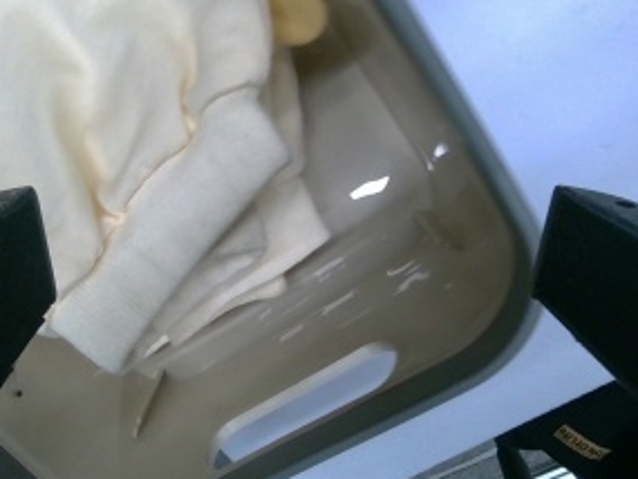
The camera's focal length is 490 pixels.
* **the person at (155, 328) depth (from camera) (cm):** No person in view.
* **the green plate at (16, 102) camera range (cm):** Not in the image.
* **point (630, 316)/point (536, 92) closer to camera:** point (630, 316)
